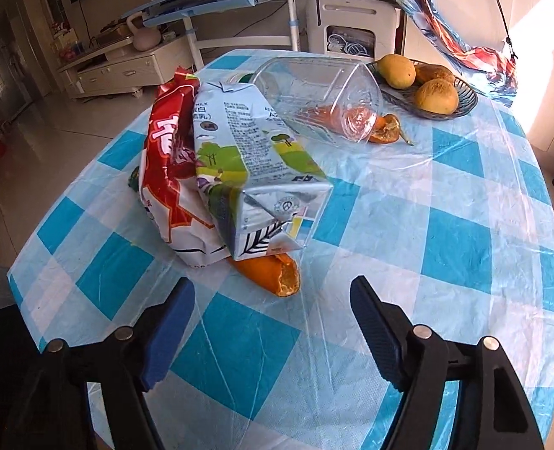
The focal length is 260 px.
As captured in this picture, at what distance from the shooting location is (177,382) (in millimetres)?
115

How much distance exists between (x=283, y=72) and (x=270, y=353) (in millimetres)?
192

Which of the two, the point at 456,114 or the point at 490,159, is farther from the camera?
the point at 456,114

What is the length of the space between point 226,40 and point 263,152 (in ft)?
4.147

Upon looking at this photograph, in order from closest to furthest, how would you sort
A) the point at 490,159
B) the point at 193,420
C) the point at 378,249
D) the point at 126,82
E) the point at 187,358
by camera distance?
the point at 193,420
the point at 187,358
the point at 378,249
the point at 490,159
the point at 126,82

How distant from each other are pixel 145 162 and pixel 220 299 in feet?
0.297

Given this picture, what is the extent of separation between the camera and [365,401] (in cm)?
10.1

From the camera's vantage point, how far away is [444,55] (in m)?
0.594

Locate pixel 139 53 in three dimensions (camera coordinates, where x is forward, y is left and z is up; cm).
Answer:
(106.0, 77.5, 96.5)

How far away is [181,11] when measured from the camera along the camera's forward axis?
0.686m

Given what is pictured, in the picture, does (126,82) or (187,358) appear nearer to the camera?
(187,358)

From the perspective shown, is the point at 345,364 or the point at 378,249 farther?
the point at 378,249

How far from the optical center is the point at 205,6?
64.4cm

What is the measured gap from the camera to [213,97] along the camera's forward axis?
15.0 centimetres

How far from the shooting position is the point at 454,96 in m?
0.202

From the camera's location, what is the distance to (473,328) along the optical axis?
10.9 cm

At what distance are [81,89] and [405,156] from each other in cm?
248.3

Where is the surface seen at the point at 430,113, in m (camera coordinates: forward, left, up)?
(0.210, -0.156, 0.111)

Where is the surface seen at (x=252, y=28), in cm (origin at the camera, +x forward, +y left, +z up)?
(105.4, 12.5, 102.0)

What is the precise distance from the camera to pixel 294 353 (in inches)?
4.79

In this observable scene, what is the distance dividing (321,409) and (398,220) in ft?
0.413

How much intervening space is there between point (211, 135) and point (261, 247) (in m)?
0.066

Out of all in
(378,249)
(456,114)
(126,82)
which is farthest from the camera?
(126,82)
